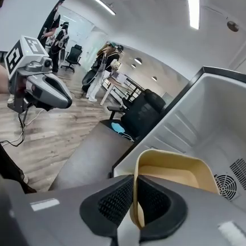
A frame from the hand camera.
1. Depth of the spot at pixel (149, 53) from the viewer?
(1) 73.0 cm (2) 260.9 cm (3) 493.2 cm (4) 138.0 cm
(2)
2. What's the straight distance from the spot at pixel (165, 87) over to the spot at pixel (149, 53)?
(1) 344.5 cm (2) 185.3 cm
(2)
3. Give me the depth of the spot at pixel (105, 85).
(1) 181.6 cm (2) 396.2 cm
(2)
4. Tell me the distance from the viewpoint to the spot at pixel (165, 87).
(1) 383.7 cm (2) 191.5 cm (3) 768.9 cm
(1)
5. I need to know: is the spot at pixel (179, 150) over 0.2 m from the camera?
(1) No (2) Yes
(2)
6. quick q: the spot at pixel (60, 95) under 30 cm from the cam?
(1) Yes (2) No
(1)
